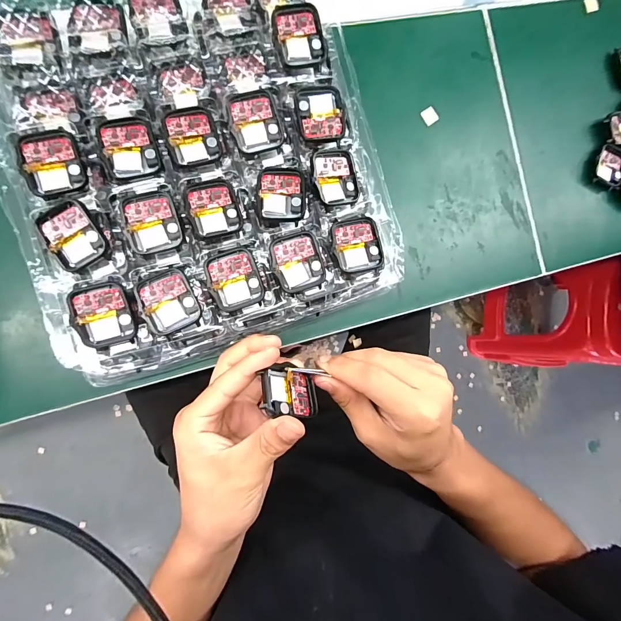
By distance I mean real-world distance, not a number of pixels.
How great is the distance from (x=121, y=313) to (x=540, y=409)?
145.6cm

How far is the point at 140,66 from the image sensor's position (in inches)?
9.75

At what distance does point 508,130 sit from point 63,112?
0.420m

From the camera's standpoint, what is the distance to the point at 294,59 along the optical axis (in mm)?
260

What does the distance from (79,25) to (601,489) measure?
6.214 ft

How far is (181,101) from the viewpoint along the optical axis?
0.257 meters

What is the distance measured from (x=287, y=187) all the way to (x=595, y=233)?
36.4 cm

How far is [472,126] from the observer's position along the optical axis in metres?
0.354

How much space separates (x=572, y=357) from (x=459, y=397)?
0.350m

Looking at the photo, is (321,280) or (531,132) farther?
(531,132)

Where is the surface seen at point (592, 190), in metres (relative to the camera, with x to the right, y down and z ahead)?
(0.323, -0.138, 0.380)

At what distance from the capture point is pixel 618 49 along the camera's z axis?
0.381 meters

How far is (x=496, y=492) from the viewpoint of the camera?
0.300 metres

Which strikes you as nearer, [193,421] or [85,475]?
[193,421]

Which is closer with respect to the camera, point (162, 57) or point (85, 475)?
point (162, 57)

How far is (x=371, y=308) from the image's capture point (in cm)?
34.2

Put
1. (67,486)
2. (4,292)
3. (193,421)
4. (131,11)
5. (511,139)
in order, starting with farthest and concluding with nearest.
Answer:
1. (67,486)
2. (511,139)
3. (4,292)
4. (131,11)
5. (193,421)

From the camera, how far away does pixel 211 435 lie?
0.737 ft

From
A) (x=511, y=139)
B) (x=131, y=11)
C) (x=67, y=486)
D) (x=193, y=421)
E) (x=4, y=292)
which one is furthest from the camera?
(x=67, y=486)

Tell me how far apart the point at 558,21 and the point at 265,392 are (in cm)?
52.3

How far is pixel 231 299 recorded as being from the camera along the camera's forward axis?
253 millimetres

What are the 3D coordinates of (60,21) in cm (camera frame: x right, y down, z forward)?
(-18.0, -20.8, 23.9)

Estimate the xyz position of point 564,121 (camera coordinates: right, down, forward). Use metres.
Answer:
(0.292, -0.217, 0.381)
